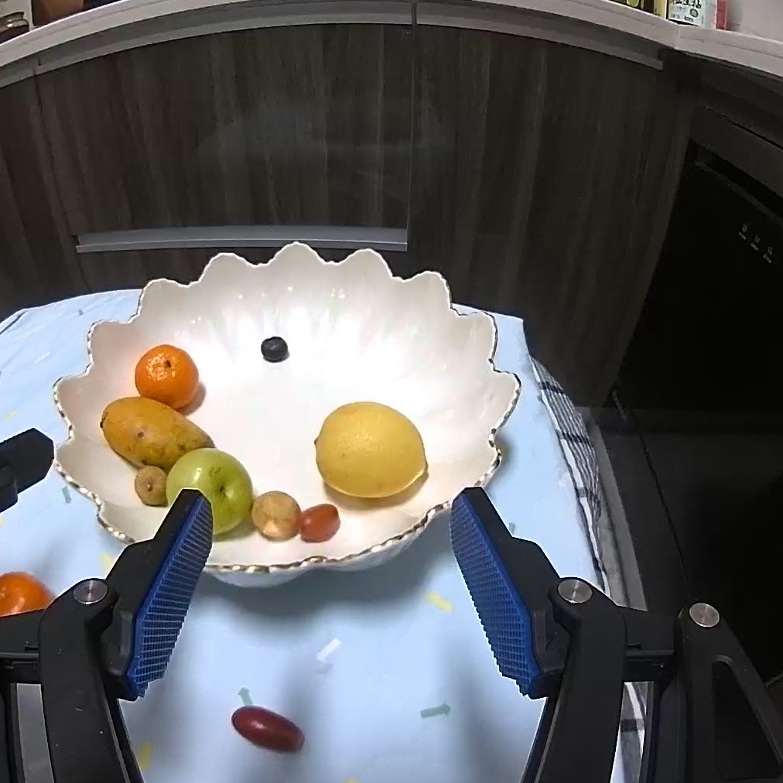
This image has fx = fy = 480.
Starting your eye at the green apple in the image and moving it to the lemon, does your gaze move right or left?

right

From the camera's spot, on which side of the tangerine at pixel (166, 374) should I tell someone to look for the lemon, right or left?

right

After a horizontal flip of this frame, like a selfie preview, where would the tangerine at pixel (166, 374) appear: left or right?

right

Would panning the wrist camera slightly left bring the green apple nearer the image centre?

yes

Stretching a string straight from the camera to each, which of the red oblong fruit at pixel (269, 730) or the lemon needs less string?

the red oblong fruit

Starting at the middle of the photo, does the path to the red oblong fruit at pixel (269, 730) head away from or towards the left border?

towards

